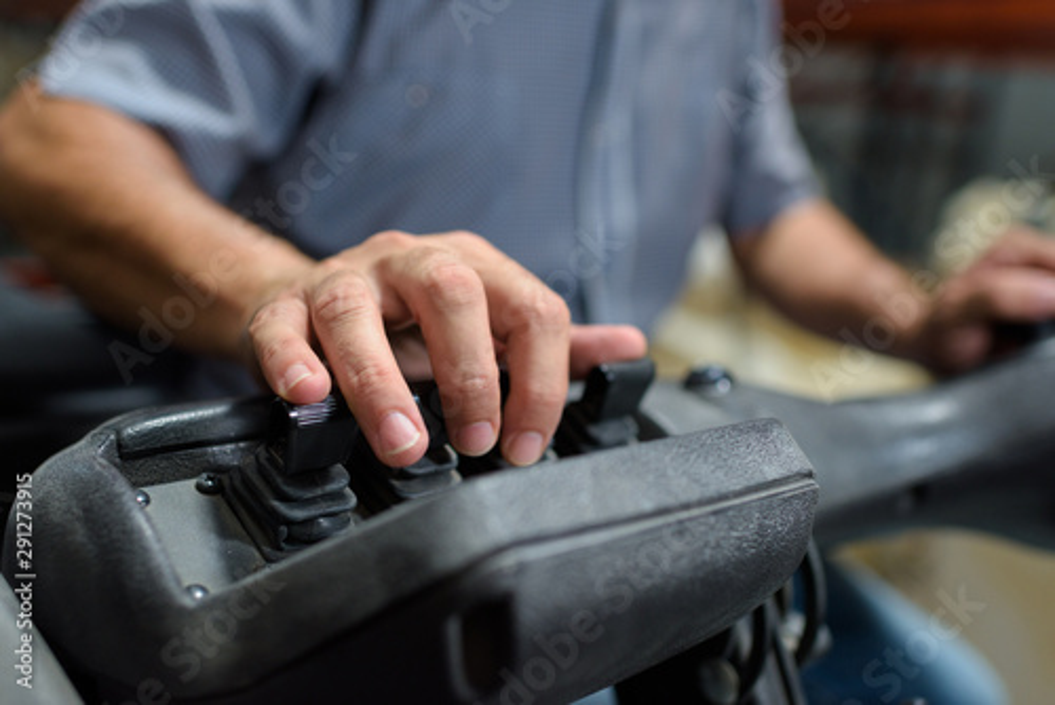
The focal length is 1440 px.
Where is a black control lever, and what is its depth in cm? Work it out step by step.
Position in the image: (296, 478)
Endpoints: (264, 554), (334, 395)
Size in pixels = sqrt((334 - 264)**2 + (554 - 395)**2) = 174 px
Actual size ~ 5.5 cm
Depth = focal length * actual size / size in pixels = 1440 * 5.5 / 174 = 45.5 cm
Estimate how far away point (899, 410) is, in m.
0.65
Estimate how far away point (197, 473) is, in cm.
48.0
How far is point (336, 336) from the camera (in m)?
0.50
